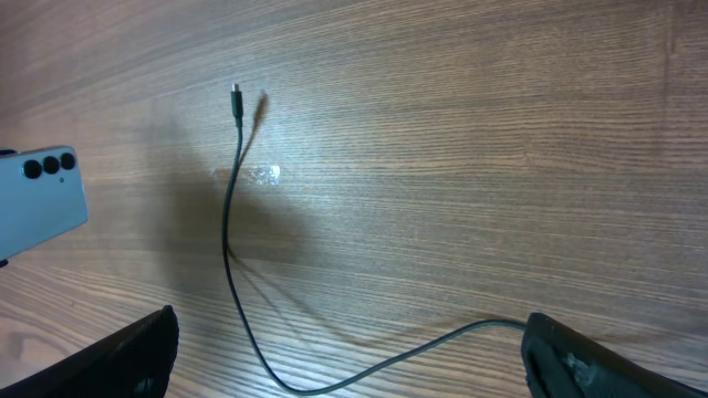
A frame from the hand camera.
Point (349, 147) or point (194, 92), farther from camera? point (194, 92)
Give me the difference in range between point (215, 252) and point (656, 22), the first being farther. roughly 0.153 m
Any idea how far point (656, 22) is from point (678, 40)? roughly 0.017 m
